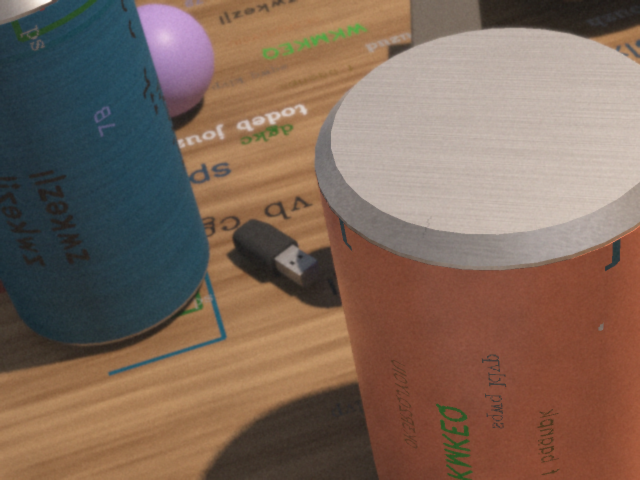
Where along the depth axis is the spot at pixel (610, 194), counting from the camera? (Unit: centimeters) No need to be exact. ~20 centimetres.
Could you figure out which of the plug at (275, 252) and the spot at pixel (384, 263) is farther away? The plug at (275, 252).
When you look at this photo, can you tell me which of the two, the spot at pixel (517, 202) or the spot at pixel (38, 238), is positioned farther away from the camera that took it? The spot at pixel (38, 238).
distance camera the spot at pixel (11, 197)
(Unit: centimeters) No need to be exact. ~30 centimetres.
